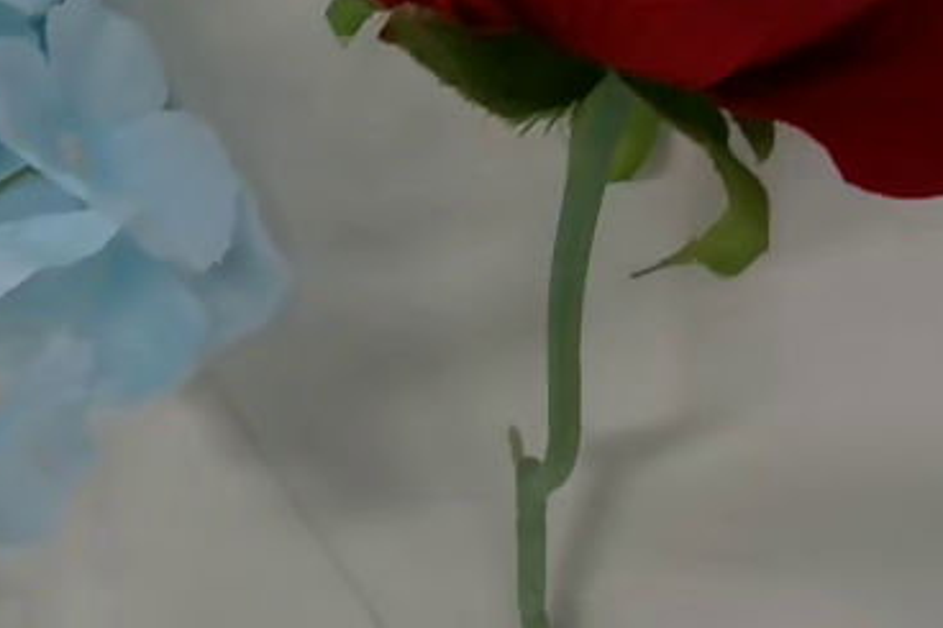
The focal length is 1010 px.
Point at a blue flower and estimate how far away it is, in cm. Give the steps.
Location: (96, 111)
Edges: (47, 48), (197, 271)
Size in pixels = sqrt((197 - 47)^2 + (271 - 48)^2) = 269 px
Physical size ≈ 4.2 cm
Distance = focal length * physical size / size in pixels = 1010 * 4.2 / 269 = 15.8 cm
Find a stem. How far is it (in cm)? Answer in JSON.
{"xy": [531, 560], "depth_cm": 19.6}
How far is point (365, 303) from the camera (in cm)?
18.5
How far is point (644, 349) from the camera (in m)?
0.167
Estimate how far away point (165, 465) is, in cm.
22.5
